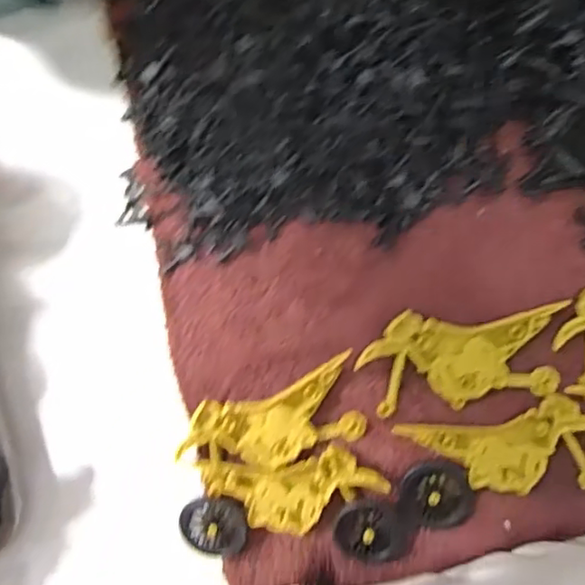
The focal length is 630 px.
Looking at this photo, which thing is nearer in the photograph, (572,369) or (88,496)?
(572,369)

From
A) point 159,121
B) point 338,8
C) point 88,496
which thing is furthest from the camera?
point 88,496

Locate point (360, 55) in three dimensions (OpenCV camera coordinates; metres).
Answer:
(0.031, -0.108, 0.283)

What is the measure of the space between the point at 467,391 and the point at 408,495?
66mm

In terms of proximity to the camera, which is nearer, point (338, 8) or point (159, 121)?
point (338, 8)

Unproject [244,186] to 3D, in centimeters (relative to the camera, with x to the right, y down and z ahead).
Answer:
(-2.4, -5.3, 31.3)

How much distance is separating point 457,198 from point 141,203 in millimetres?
167

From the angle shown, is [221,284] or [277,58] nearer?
[277,58]

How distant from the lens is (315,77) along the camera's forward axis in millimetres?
288

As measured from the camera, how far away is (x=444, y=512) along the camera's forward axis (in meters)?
0.335

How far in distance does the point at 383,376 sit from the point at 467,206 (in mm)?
99

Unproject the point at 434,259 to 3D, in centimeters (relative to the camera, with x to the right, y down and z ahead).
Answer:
(7.3, -1.7, 32.0)

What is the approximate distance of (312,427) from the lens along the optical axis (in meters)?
0.336

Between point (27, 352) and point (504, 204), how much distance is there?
273 millimetres

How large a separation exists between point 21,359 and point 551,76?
0.313 meters

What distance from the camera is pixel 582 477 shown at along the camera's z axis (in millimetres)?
328

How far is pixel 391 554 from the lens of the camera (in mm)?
340

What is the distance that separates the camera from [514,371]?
32.5cm

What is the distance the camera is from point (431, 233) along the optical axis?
0.319 meters

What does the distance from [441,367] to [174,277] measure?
149 millimetres

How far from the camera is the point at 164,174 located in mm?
327

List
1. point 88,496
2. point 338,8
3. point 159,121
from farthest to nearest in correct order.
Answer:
point 88,496 > point 159,121 > point 338,8

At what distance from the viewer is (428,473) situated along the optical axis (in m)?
0.336
